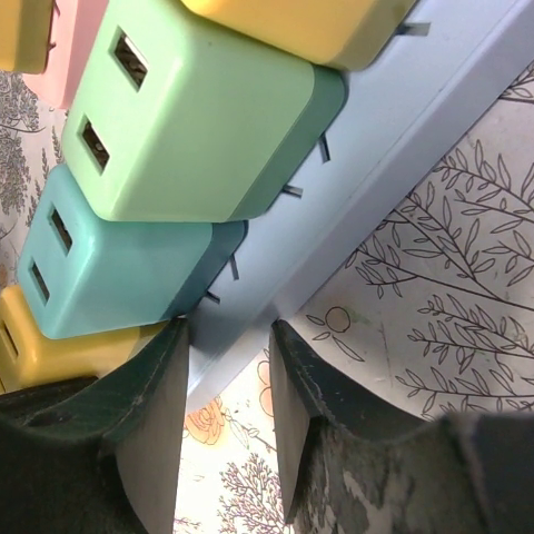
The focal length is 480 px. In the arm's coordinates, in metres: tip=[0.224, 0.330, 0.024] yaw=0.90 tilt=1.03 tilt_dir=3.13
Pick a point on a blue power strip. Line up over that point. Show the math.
Blue power strip: at (424, 100)
Where the gripper would land: (230, 331)
Gap right in the picture ≈ 0.063 m
Gap up in the picture ≈ 0.059 m
Picture right, in the arm's axes = (cos(yaw), sin(yaw)) = (cos(0.90), sin(0.90)) = (0.622, 0.783)
Picture up, in the arm's axes = (-sin(yaw), cos(yaw)) = (-0.783, 0.622)
Move = gap right × picture right + gap up × picture up = 0.063 × (0.622, 0.783) + 0.059 × (-0.783, 0.622) = (-0.007, 0.086) m
Target = tip + move = (0.224, 0.330) + (-0.007, 0.086) = (0.217, 0.416) m
Distance to move = √((-0.007)² + 0.086²) = 0.086 m
Lined up before moving (within 0.02 m)? 0.086 ≥ 0.02, so no
